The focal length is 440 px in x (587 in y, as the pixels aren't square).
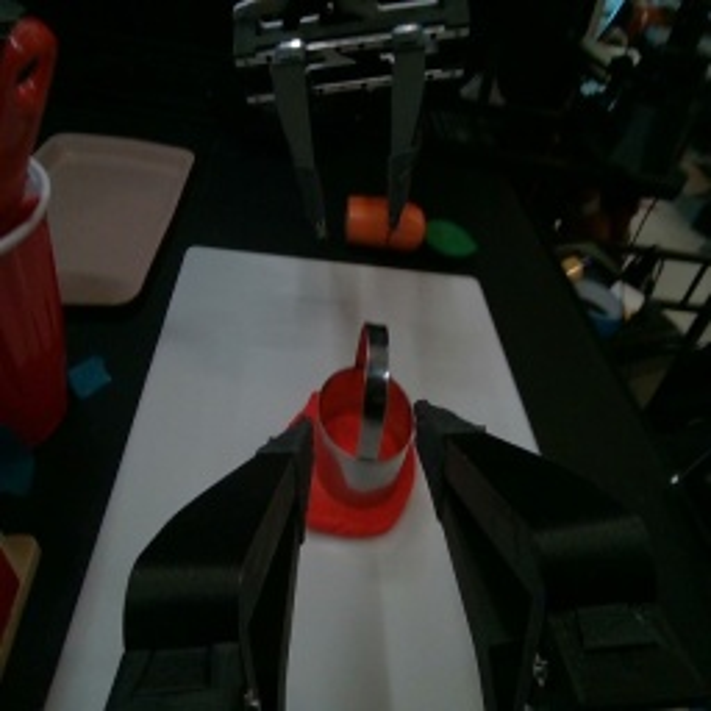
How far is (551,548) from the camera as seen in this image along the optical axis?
0.072 meters

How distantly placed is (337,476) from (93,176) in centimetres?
36.0

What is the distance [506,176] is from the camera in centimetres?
57.2

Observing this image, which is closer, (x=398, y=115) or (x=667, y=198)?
(x=398, y=115)

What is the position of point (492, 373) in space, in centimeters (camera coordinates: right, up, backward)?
(10.6, -1.0, -33.7)

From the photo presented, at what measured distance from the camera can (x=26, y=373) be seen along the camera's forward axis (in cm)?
21.7

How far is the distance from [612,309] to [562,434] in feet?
1.499

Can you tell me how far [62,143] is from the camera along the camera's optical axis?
0.435 m

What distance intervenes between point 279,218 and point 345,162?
0.451 ft

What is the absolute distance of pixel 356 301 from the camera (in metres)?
0.365

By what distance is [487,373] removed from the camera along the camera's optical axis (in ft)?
1.101

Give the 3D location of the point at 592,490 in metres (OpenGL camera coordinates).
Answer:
(0.046, -0.019, -0.083)

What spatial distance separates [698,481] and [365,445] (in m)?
0.240

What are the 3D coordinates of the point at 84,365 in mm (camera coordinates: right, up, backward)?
(-179, -5, -284)

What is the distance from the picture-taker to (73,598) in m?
0.201

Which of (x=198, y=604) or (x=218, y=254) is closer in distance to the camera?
(x=198, y=604)

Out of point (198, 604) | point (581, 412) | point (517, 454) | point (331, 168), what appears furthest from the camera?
point (331, 168)

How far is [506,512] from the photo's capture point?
0.082m

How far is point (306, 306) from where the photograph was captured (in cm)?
35.2

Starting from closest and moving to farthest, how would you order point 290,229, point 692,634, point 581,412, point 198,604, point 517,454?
point 198,604 < point 517,454 < point 692,634 < point 581,412 < point 290,229

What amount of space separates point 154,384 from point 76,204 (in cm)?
20.0

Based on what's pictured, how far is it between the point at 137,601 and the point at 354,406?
0.645 ft

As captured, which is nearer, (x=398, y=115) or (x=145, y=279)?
(x=398, y=115)
